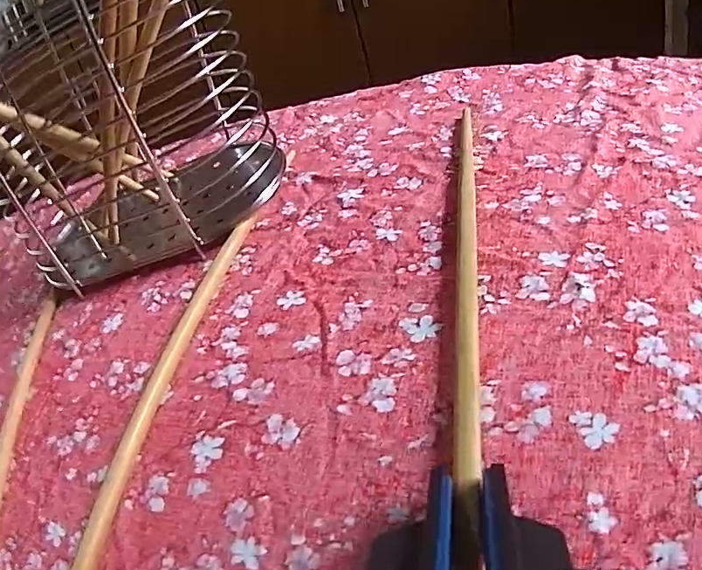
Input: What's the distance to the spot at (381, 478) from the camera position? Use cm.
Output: 13.4 centimetres
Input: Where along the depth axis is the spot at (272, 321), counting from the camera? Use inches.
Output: 7.6 inches
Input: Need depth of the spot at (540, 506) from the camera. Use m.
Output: 0.114 metres
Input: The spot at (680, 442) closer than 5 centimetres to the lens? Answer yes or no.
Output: No
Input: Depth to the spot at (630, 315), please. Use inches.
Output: 5.9 inches
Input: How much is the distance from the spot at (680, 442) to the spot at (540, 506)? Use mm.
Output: 41 millimetres
